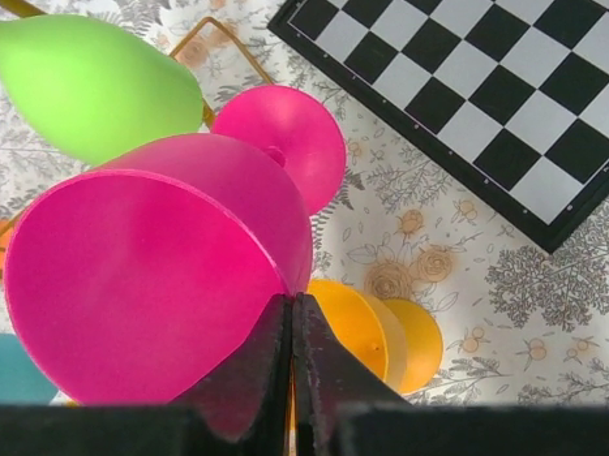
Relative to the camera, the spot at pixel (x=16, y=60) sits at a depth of 26.7cm.
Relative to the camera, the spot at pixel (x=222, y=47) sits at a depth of 56.2cm.
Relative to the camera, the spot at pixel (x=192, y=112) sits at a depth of 33.5cm.
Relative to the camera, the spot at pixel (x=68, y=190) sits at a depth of 15.5cm.
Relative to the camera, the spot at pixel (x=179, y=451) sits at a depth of 3.3cm.
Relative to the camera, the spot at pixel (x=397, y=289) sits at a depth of 45.7cm.
